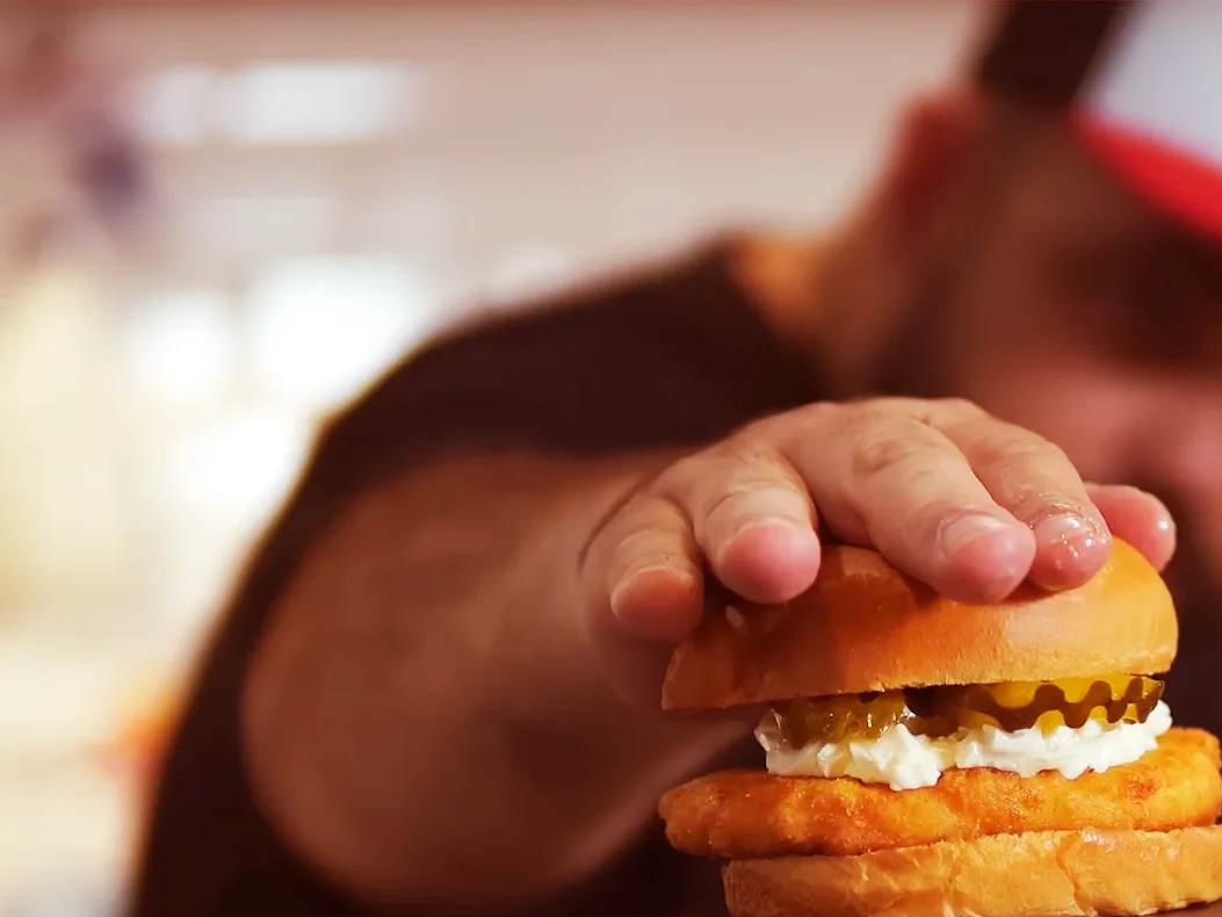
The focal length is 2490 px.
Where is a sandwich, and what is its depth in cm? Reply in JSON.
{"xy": [952, 758], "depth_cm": 51.0}
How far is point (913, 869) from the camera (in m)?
0.489
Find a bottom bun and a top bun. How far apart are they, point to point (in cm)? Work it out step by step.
Bottom bun: pixel (984, 880), depth ≈ 48.9 cm
Top bun: pixel (918, 635), depth ≈ 49.3 cm
Difference across the image ≈ 5.0 cm
Depth difference = 49.3 − 48.9 = 0.4 cm
Distance = √(difference across the image² + depth difference²) = √(5.0² + 0.4²) = 5.0 cm
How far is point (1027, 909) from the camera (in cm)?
49.0
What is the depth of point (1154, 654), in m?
0.510
